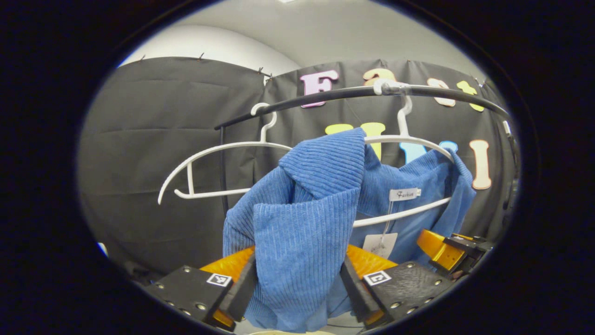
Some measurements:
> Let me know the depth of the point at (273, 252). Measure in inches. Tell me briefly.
Measured from the camera, the point at (273, 252) is 3.3 in away.
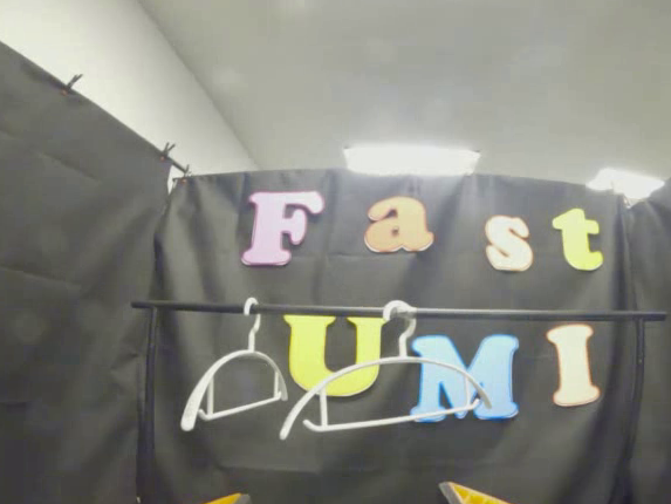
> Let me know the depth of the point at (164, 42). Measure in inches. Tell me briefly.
Measured from the camera, the point at (164, 42) is 77.6 in away.
